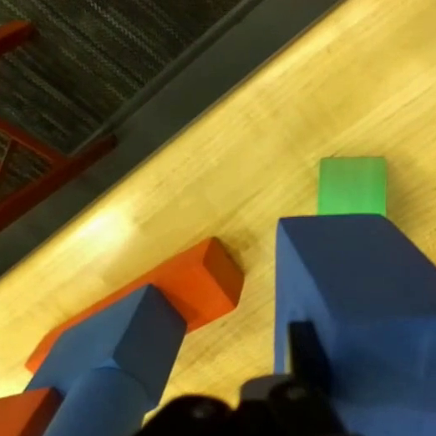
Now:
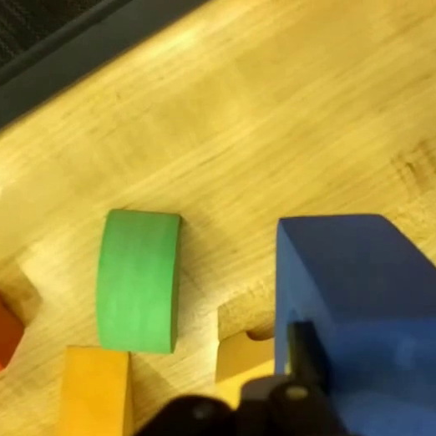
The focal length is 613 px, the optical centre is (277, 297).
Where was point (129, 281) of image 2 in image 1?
hidden
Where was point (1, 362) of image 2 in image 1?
[233, 303]
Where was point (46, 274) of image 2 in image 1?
[265, 223]
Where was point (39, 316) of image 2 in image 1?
[257, 264]
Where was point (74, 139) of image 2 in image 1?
[290, 95]
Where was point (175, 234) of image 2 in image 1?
[383, 175]
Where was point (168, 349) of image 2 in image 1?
hidden
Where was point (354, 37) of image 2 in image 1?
out of view
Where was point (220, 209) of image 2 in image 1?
[422, 148]
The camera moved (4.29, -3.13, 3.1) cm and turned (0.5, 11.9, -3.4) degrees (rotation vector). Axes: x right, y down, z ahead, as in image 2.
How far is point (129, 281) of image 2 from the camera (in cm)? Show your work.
In image 1: hidden, so can't triangulate
Depth by eye ≈ 29.3 cm
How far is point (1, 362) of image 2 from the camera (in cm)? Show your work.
In image 1: (233, 303)
Lens distortion: small
Corrected for the turn = (233, 303) rotated by (-0.5, -11.9, 3.4) degrees = (101, 302)
Parallax in x = 101 - 1 = 100 px
Pixels from centre = 101 - 277 = -176 px
Depth = (focal length · move right - pixels from centre · move ahead) / parallax = (613 · 4.29 - (-176) · 3.1) / 100 = (2629.77 - (-545.6)) / 100 = 3175.37 / 100 = 31.8 cm
